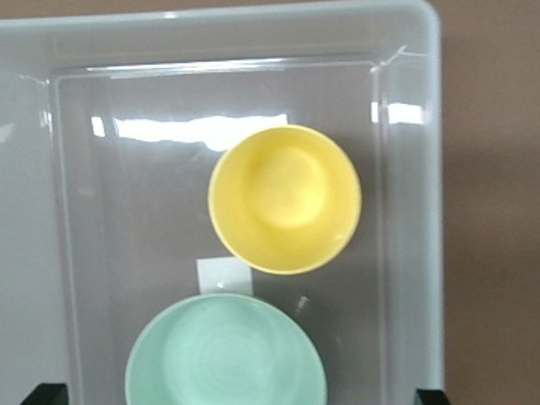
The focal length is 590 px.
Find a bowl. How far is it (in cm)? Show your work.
Pixel: (226, 389)
Edges: (125, 388), (327, 388)
Apparent size = 327 - 125 = 202 px
Physical size: about 12.3 cm
Depth = focal length * physical size / apparent size = 590 * 12.3 / 202 = 35.9 cm
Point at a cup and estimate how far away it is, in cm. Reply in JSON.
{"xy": [286, 199], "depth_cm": 37.9}
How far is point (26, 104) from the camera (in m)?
0.360
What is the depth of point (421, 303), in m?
0.310
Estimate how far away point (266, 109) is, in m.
0.379
